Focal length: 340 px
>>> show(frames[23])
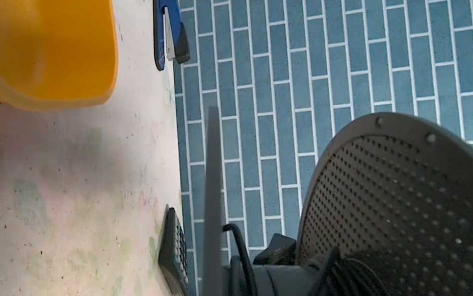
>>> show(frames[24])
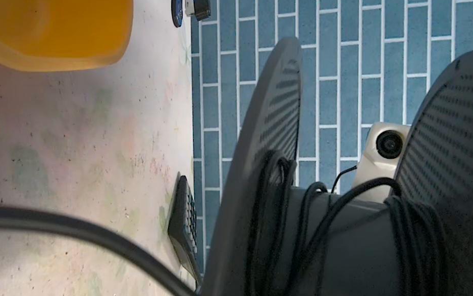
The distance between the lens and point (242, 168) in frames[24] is 3.4 inches.
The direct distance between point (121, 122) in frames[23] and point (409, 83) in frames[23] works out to 24.2 inches.
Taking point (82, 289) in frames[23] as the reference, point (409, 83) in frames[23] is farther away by 17.7 inches.
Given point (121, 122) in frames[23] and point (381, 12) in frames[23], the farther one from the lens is point (381, 12) in frames[23].
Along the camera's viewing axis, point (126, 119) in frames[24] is 14.9 inches out.
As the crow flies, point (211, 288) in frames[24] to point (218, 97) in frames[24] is 27.3 inches.
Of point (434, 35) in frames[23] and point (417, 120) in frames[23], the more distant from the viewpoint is point (434, 35) in frames[23].
